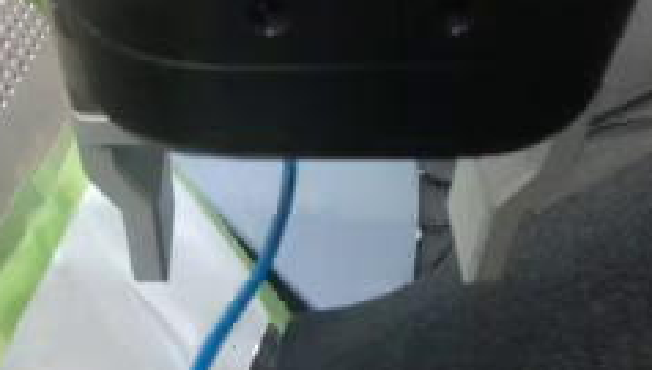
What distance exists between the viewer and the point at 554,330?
68.7cm

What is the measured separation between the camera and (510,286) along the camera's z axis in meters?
0.744

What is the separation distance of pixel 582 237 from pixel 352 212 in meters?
0.352

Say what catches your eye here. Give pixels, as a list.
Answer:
- cable (204, 360)

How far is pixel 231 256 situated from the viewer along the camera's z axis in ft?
2.638

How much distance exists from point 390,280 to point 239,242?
0.274m

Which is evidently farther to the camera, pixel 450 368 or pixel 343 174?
pixel 343 174

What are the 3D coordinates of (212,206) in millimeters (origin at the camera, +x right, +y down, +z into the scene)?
(-113, 22, 824)

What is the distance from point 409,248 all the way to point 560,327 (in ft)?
1.506

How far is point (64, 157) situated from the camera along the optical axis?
574 mm

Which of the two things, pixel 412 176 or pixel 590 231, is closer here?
pixel 590 231

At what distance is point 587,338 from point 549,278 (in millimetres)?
77

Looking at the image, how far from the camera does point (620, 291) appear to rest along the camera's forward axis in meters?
0.686

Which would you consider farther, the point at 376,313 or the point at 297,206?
the point at 297,206

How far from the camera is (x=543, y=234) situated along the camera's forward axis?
792 millimetres

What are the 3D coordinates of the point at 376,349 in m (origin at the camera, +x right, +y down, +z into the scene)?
(0.046, 0.149, 0.753)

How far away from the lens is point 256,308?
32.17 inches

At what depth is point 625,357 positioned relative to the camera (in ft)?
2.127
